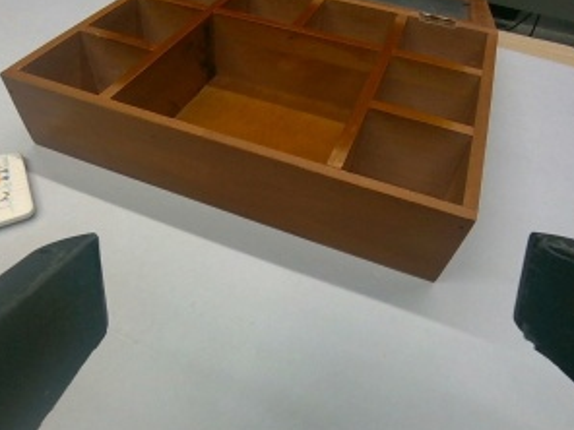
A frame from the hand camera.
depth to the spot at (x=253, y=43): 29.9 cm
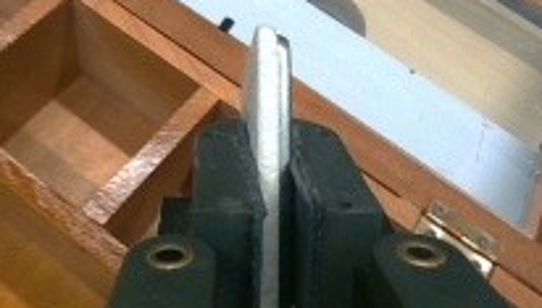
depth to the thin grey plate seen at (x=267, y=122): 9.5 cm
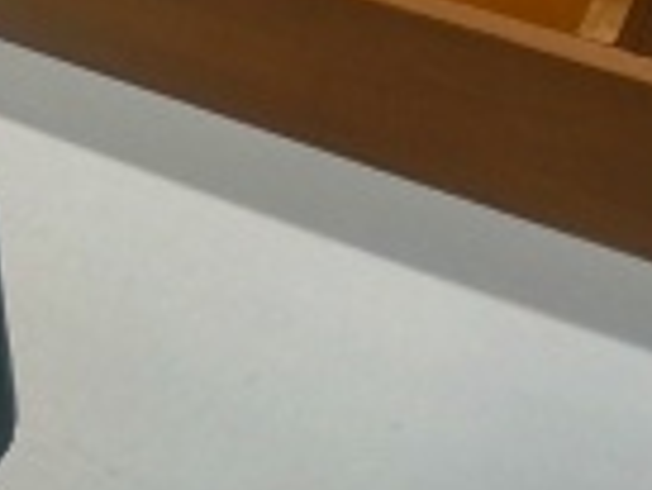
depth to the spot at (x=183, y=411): 20.5 cm
